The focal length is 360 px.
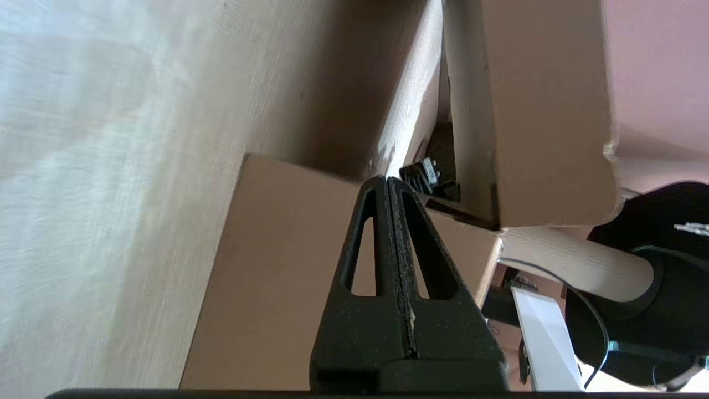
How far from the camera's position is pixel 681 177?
0.984 m

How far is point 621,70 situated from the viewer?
0.644 meters
